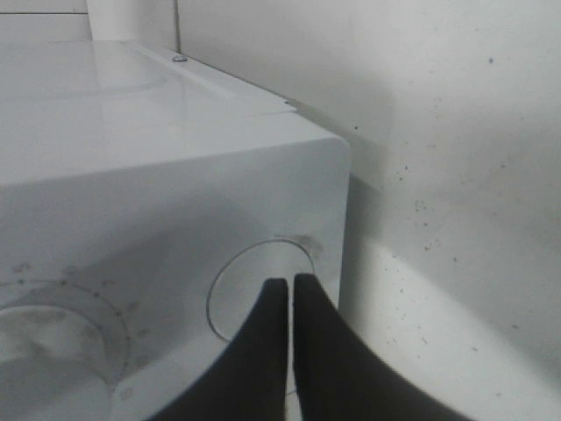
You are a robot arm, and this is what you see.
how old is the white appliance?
i can't tell its age from the photo.

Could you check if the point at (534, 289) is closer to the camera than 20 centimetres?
yes

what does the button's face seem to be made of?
plastic, by the look of it

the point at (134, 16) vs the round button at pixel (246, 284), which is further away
the point at (134, 16)

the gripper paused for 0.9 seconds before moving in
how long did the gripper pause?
0.9 seconds

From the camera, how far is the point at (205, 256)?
11.6 centimetres

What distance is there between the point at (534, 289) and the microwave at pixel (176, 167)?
8.8 centimetres

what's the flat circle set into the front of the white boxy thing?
looks like a push button

